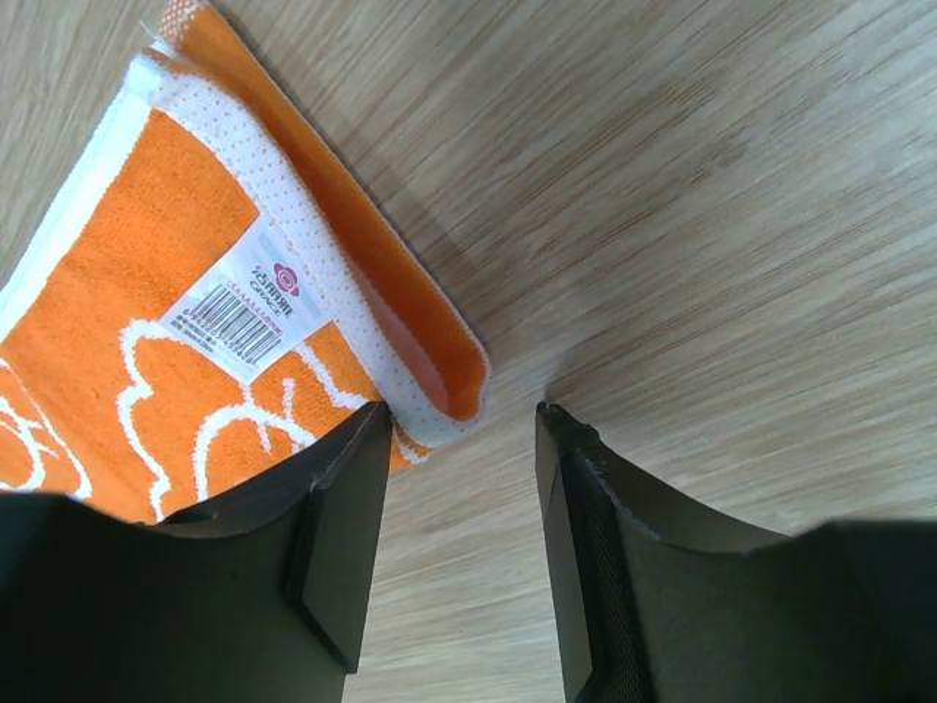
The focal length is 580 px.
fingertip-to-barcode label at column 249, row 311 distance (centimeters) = 7
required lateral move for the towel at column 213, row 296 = left
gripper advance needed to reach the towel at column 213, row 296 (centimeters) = 4
